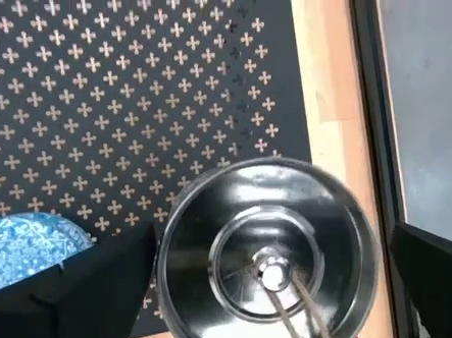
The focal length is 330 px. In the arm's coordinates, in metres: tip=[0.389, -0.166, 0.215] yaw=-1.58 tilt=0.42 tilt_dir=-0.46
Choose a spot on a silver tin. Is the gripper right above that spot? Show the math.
Silver tin: at (267, 259)
Going straight down, the gripper lands at: (278, 239)
Error right in the image ≈ -0.005 m
Error up in the image ≈ -0.005 m
Image right, in the arm's axes = (cos(yaw), sin(yaw)) = (cos(-1.58), sin(-1.58)) = (-0.009, -1.000)
Image up, in the arm's axes = (-sin(yaw), cos(yaw)) = (1.000, -0.009)
Move = error right · image right + error up · image up = -0.005 · (-0.009, -1.000) + (-0.005) · (1.000, -0.009) = (-0.005, 0.005) m
New position = tip + move = (0.389, -0.166) + (-0.005, 0.005) = (0.384, -0.161) m
Length of the move = √((-0.005)² + 0.005²) = 0.007 m
Lined up (within 0.02 m)? 0.007 < 0.02, so yes
